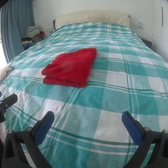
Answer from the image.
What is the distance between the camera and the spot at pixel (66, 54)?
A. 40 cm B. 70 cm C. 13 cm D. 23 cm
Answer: A.
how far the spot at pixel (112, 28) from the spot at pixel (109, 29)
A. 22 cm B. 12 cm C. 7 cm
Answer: C.
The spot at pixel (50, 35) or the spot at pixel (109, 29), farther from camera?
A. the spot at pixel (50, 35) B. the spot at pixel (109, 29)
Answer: A.
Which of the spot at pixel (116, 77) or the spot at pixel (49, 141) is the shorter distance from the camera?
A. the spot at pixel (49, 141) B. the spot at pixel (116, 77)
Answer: A.
